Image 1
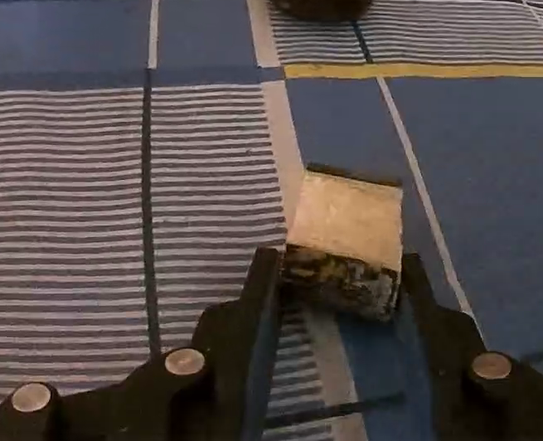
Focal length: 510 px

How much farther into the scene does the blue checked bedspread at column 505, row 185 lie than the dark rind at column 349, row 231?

Along the optical axis, the blue checked bedspread at column 505, row 185 is offset behind the dark rind at column 349, row 231 by 36 mm.

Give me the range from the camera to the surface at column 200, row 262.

The surface at column 200, row 262 lies at roughly 130 mm from the camera.

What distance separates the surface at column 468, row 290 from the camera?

The z-distance from the camera to the surface at column 468, row 290 is 132 mm.

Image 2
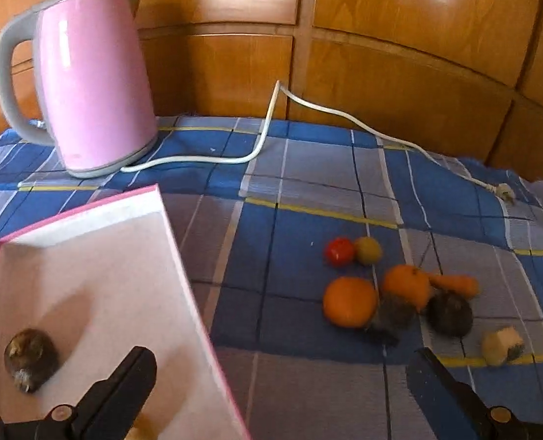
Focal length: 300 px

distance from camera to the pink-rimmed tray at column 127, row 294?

The z-distance from the camera to the pink-rimmed tray at column 127, row 294 is 214 mm.

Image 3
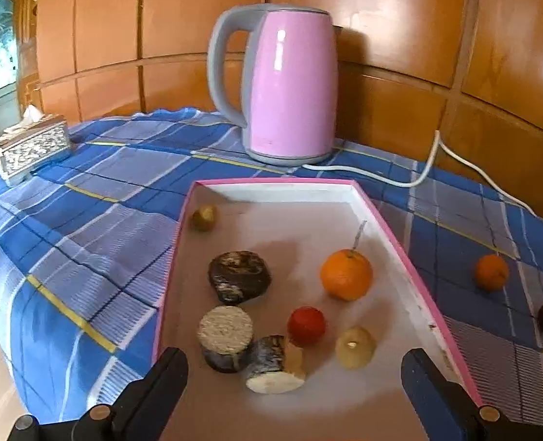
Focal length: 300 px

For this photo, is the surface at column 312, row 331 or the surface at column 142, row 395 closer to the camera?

The nearer to the camera, of the surface at column 312, row 331 and the surface at column 142, row 395, is the surface at column 142, row 395.

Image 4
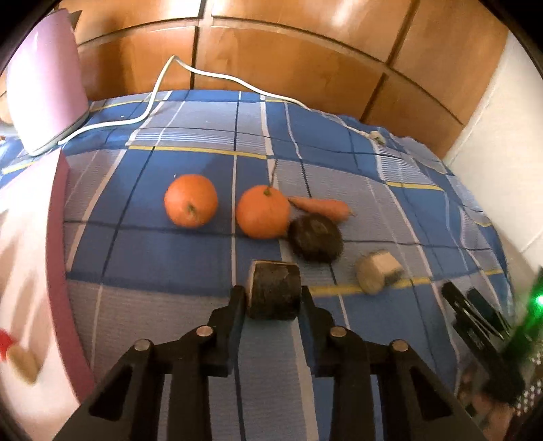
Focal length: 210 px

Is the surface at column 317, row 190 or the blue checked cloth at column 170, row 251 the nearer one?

Looking at the surface at column 317, row 190 and the blue checked cloth at column 170, row 251, what sits nearer the lens is the blue checked cloth at column 170, row 251.

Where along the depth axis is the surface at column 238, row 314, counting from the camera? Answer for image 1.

Relative to the camera, the surface at column 238, row 314 sits at a depth of 96 mm.

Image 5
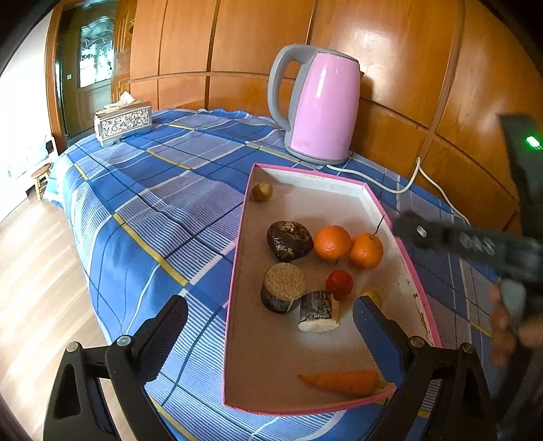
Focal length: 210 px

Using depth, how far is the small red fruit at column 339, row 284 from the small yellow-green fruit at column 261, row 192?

The distance from the small red fruit at column 339, row 284 to the small yellow-green fruit at column 261, row 192 is 151 mm.

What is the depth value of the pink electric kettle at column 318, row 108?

The picture puts the pink electric kettle at column 318, row 108 at a depth of 331 mm.

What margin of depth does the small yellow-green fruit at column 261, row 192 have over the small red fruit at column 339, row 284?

Depth-wise, the small yellow-green fruit at column 261, row 192 exceeds the small red fruit at column 339, row 284 by 89 mm.

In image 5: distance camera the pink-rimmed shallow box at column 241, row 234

The picture puts the pink-rimmed shallow box at column 241, row 234 at a depth of 200 mm.

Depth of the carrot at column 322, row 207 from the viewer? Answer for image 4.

Relative to the camera, the carrot at column 322, row 207 sits at a depth of 184 mm.

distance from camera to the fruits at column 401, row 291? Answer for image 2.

By my estimate, the fruits at column 401, row 291 are 213 mm from the camera.

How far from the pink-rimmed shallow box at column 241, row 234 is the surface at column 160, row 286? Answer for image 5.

Measured point to point, the surface at column 160, row 286 and the pink-rimmed shallow box at column 241, row 234 are 93 mm apart.

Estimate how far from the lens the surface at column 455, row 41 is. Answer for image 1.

The picture puts the surface at column 455, row 41 at a depth of 188 mm.

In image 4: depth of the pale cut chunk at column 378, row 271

The distance between the lens and the pale cut chunk at column 378, row 271 is 138 mm.

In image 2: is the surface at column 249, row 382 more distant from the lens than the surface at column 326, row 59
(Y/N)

N

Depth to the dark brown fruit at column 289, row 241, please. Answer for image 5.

Along the camera's viewing axis, the dark brown fruit at column 289, row 241 is 202 mm out.

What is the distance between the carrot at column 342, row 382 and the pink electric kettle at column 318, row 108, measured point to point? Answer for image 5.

The direct distance between the carrot at column 342, row 382 and the pink electric kettle at column 318, row 108 works out to 407 mm.

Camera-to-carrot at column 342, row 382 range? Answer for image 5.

In camera coordinates, the carrot at column 342, row 382 has a depth of 117 mm.

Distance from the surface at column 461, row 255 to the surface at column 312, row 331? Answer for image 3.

The surface at column 461, row 255 lies at a distance from the surface at column 312, row 331 of about 229 mm.

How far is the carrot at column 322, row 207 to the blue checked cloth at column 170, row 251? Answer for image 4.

Going straight from the carrot at column 322, row 207 to the blue checked cloth at column 170, row 251 covers 133 mm.

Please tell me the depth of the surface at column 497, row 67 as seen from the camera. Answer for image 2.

Relative to the camera, the surface at column 497, row 67 sits at a depth of 354 mm.

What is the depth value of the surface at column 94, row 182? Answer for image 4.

The scene depth at the surface at column 94, row 182 is 149 mm.

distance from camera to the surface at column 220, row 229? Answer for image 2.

Relative to the camera, the surface at column 220, row 229 sits at a depth of 278 mm.

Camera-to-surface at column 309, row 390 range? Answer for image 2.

The depth of the surface at column 309, row 390 is 173 mm.

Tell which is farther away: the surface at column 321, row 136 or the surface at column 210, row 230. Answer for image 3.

Of the surface at column 321, row 136 and the surface at column 210, row 230, the one with the larger depth is the surface at column 321, row 136.

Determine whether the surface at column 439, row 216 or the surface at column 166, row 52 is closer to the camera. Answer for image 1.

Measured from the camera, the closer of the surface at column 439, row 216 and the surface at column 166, row 52 is the surface at column 439, row 216.

